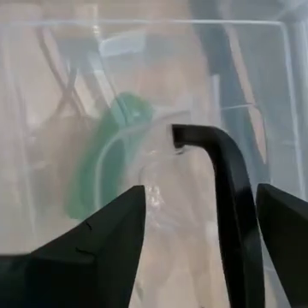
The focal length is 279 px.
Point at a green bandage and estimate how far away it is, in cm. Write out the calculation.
Pixel: (106, 160)
Edges: (79, 219), (135, 95)
Size in pixels = √((135 - 79)² + (219 - 95)²) = 136 px
Real size ≈ 13.1 cm
Distance = focal length × real size / size in pixels = 279 × 13.1 / 136 = 26.9 cm
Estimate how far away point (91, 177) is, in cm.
26.5
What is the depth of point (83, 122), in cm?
26.2
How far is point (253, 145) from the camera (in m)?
0.319
